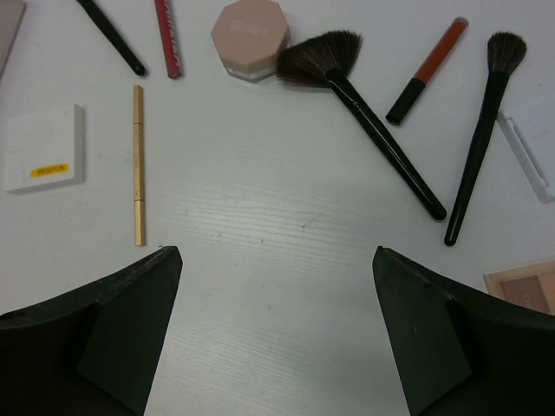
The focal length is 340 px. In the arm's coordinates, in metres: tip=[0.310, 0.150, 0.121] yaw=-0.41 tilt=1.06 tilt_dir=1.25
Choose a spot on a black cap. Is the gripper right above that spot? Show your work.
Black cap: pixel (414, 87)
Where the gripper would land: (302, 263)
Error right in the image ≈ 0.093 m
Error up in the image ≈ 0.137 m
Image right, in the arm's axes = (cos(yaw), sin(yaw)) = (cos(-0.41), sin(-0.41)) = (0.917, -0.399)
Image up, in the arm's axes = (-sin(yaw), cos(yaw)) = (0.399, 0.917)
Move = error right × image right + error up × image up = 0.093 × (0.917, -0.399) + 0.137 × (0.399, 0.917) = (0.140, 0.089) m
New position = tip + move = (0.310, 0.150) + (0.140, 0.089) = (0.450, 0.239) m
Length of the move = √(0.140² + 0.089²) = 0.166 m
Lined up (within 0.02 m)? 0.166 ≥ 0.02, so no
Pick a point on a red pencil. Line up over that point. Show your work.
Red pencil: pixel (170, 56)
Where the gripper would land: (302, 263)
Error right in the image ≈ -0.118 m
Error up in the image ≈ 0.188 m
Image right, in the arm's axes = (cos(yaw), sin(yaw)) = (cos(-0.41), sin(-0.41)) = (0.917, -0.399)
Image up, in the arm's axes = (-sin(yaw), cos(yaw)) = (0.399, 0.917)
Move = error right × image right + error up × image up = -0.118 × (0.917, -0.399) + 0.188 × (0.399, 0.917) = (-0.033, 0.219) m
New position = tip + move = (0.310, 0.150) + (-0.033, 0.219) = (0.277, 0.369) m
Length of the move = √((-0.033)² + 0.219²) = 0.221 m
Lined up before moving (within 0.02 m)? 0.221 ≥ 0.02, so no
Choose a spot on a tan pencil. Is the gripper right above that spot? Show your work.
Tan pencil: pixel (137, 90)
Where the gripper would land: (302, 263)
Error right in the image ≈ -0.152 m
Error up in the image ≈ 0.161 m
Image right, in the arm's axes = (cos(yaw), sin(yaw)) = (cos(-0.41), sin(-0.41)) = (0.917, -0.399)
Image up, in the arm's axes = (-sin(yaw), cos(yaw)) = (0.399, 0.917)
Move = error right × image right + error up × image up = -0.152 × (0.917, -0.399) + 0.161 × (0.399, 0.917) = (-0.075, 0.208) m
New position = tip + move = (0.310, 0.150) + (-0.075, 0.208) = (0.235, 0.358) m
Length of the move = √((-0.075)² + 0.208²) = 0.221 m
Lined up (within 0.02 m)? 0.221 ≥ 0.02, so no
